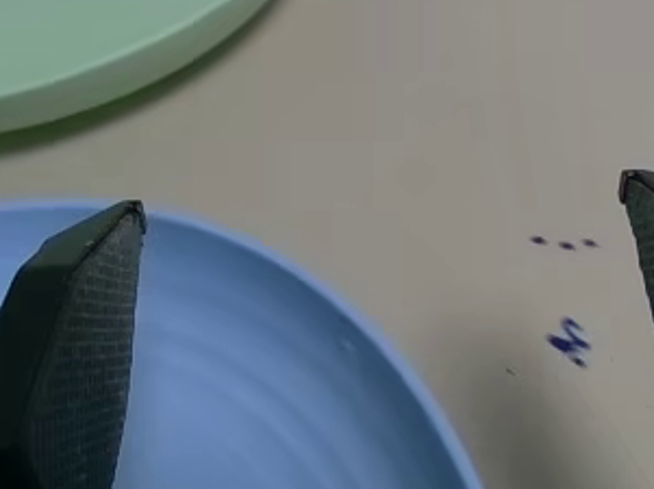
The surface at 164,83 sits 0.255 metres from the camera.
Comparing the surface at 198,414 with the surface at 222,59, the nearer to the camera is the surface at 198,414.
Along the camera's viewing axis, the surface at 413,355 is 0.178 metres out.
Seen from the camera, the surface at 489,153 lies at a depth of 0.217 metres.
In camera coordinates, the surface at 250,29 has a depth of 0.269 metres.
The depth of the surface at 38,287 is 0.101 metres.
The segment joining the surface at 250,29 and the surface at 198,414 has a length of 0.136 metres.
